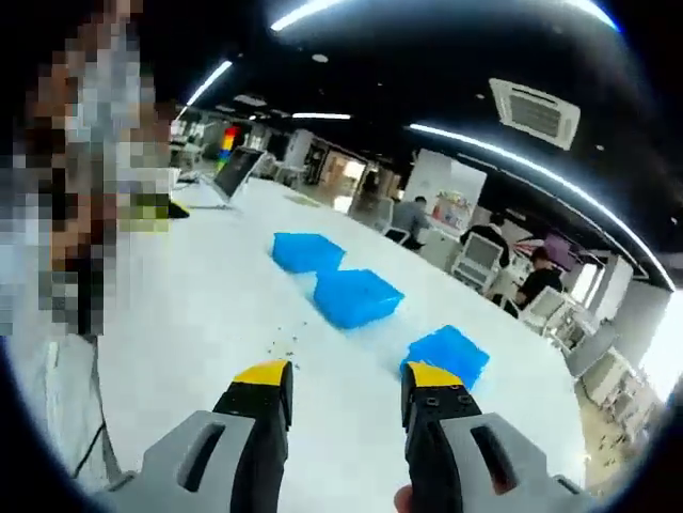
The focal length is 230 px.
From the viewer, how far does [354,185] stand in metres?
4.62

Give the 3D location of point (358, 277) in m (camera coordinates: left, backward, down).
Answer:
(-0.030, -0.538, 0.045)

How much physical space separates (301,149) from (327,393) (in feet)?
17.41

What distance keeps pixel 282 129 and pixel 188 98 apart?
8.526 feet

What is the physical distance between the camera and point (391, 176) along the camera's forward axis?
4.43m

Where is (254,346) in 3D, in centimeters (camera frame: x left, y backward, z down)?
(13.1, -29.1, 12.8)

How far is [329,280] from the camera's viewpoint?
47.5 centimetres

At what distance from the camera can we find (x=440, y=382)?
0.08m

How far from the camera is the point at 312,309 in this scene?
16.85 inches

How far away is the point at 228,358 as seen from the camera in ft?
0.83

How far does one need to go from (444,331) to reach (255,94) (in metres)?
5.74

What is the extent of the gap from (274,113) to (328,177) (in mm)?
2178

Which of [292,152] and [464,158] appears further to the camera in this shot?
[292,152]

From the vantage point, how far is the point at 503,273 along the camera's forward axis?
91.16 inches

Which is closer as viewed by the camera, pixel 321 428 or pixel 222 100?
pixel 321 428

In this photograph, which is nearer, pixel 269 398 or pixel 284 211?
pixel 269 398

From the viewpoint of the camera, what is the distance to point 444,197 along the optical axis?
375.8 centimetres

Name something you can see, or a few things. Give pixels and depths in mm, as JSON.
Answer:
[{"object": "resistors", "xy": [289, 353], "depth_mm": 307}, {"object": "laptop", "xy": [237, 171], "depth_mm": 821}]
